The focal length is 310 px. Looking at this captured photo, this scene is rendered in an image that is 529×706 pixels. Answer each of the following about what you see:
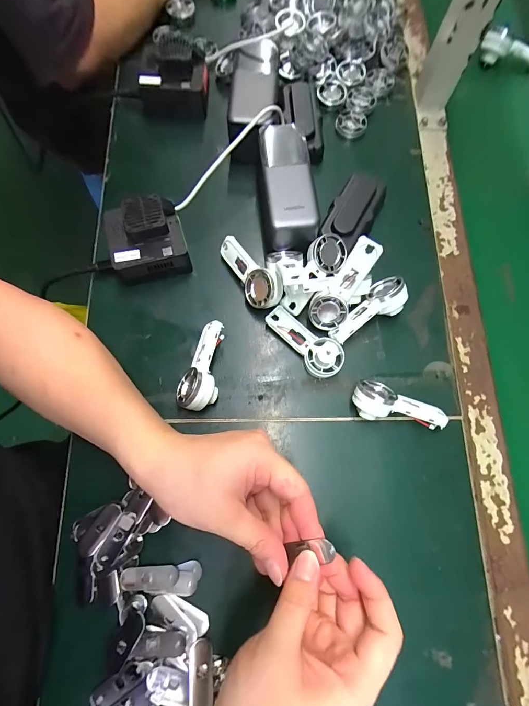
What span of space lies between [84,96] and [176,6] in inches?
7.39

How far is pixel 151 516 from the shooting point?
27.4 cm

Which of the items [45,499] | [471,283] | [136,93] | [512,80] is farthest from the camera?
[512,80]

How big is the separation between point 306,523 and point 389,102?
0.537 meters

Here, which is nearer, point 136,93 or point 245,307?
point 245,307

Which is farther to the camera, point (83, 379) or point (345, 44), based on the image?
point (345, 44)

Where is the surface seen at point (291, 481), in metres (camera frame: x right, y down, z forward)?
(0.019, 0.089, 0.200)

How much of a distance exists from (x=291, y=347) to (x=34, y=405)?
0.244 meters

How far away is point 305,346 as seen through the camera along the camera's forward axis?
333 mm

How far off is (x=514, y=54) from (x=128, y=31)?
1.859 ft

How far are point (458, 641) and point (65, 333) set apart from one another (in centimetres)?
44.4

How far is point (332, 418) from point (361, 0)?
0.568 m

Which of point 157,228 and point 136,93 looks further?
point 136,93

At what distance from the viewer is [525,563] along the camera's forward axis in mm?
264

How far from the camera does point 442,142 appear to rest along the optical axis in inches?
17.37

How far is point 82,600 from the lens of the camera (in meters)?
0.253

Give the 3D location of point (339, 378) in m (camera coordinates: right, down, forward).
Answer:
(0.082, 0.031, 0.328)

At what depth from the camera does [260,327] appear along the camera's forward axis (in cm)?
34.7

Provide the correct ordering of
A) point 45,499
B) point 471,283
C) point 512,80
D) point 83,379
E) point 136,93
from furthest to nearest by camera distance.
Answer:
point 512,80, point 136,93, point 471,283, point 45,499, point 83,379

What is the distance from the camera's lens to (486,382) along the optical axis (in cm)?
32.7

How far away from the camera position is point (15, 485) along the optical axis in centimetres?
26.5

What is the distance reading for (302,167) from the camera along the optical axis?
35.8 centimetres

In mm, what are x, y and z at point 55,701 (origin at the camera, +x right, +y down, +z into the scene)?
(-172, 288, 224)
